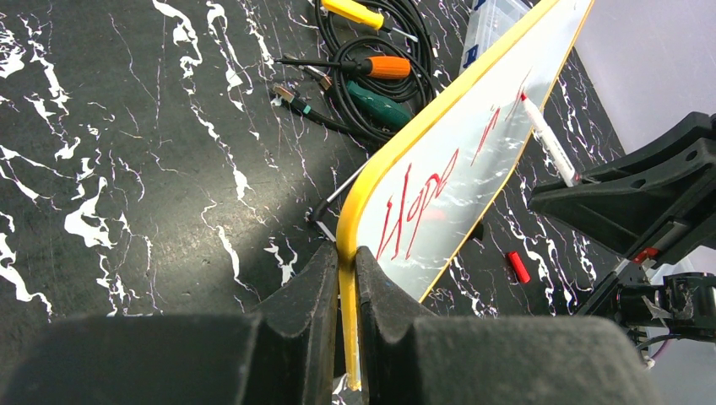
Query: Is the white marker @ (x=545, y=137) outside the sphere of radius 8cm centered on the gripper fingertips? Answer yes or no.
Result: Yes.
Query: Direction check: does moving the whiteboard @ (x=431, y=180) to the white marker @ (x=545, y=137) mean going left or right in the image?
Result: Right.
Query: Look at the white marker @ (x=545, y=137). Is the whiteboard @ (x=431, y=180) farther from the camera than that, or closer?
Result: Closer.
